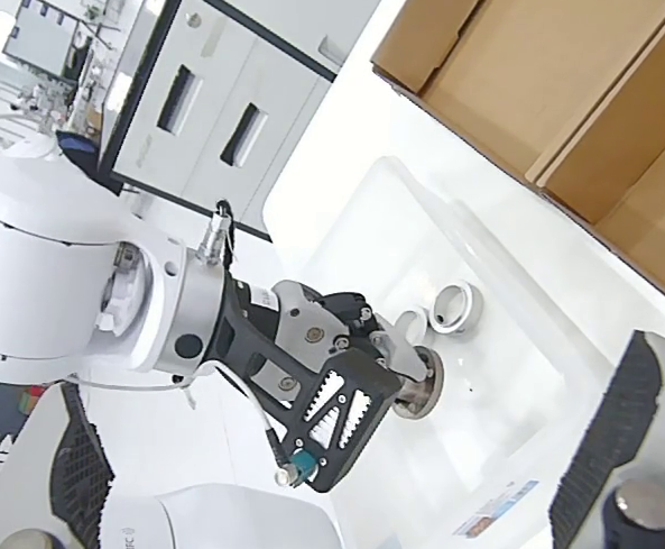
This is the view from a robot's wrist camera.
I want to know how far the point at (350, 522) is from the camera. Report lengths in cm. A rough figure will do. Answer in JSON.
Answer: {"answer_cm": 36}
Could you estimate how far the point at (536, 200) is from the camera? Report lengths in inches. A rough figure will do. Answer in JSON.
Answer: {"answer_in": 18}
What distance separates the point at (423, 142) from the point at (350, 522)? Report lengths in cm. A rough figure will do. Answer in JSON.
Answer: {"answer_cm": 42}
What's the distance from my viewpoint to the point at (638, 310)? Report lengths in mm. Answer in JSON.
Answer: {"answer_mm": 339}
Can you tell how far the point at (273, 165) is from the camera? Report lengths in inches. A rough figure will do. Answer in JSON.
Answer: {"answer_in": 45}
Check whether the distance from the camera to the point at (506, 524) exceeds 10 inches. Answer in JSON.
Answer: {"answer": true}
